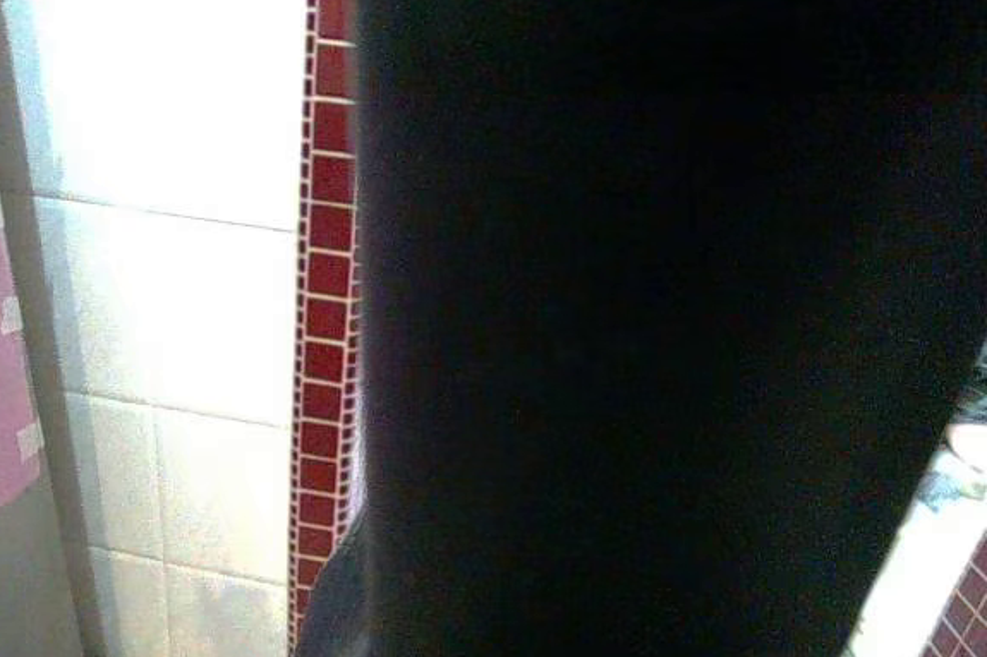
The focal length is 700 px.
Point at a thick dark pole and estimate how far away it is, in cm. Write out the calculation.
Position in the image: (675, 326)
Opposite edges: (368, 395), (953, 395)
Size in the image = 953 − 368 = 585 px
Real size ≈ 4.9 cm
Depth = focal length × real size ÷ size in the image = 700 × 4.9 ÷ 585 = 5.9 cm
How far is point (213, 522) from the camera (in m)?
0.86
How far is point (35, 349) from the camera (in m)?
0.79
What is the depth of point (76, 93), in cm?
67.0
